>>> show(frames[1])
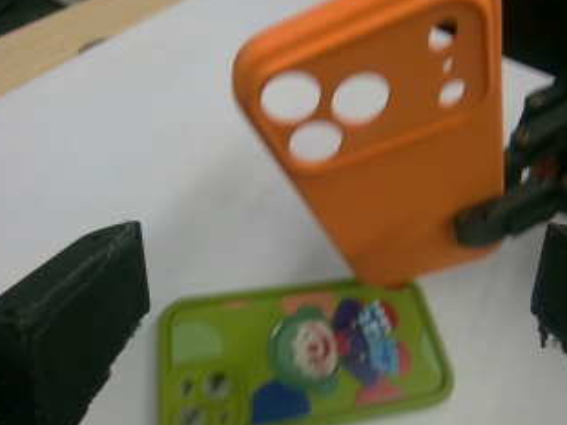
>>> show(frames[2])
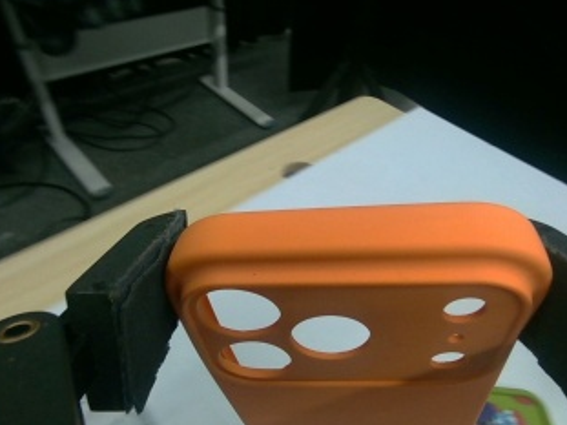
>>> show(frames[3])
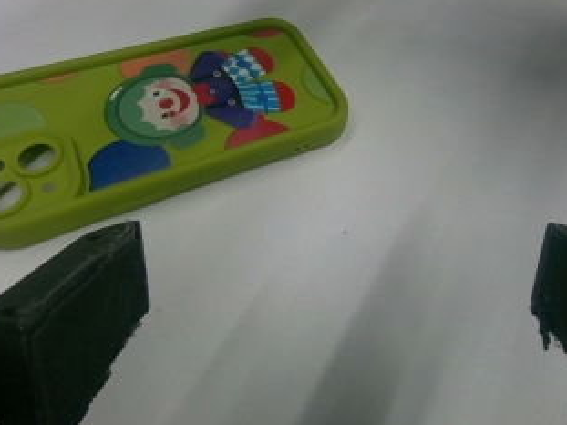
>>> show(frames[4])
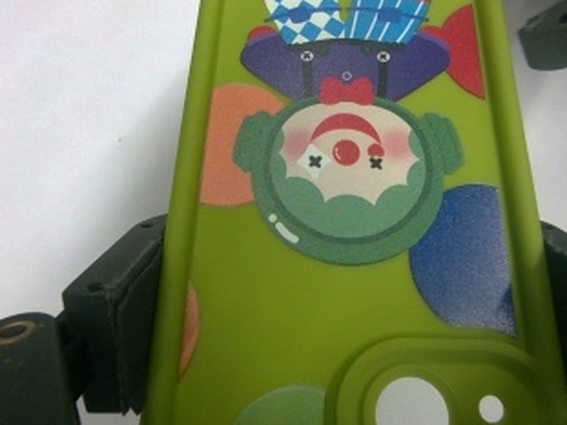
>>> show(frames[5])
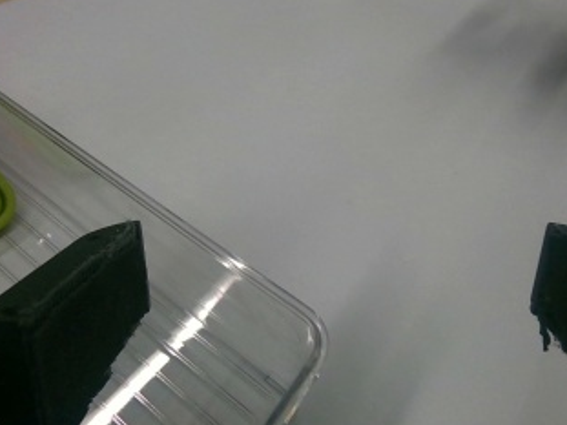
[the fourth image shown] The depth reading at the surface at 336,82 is 83 mm.
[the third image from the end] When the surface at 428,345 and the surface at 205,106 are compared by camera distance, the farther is the surface at 205,106.
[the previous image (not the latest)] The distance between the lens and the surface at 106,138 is 174 mm.
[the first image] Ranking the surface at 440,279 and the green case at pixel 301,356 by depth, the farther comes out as the surface at 440,279.
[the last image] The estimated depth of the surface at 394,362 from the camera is 169 mm.
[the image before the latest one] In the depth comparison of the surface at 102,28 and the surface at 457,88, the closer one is the surface at 457,88.
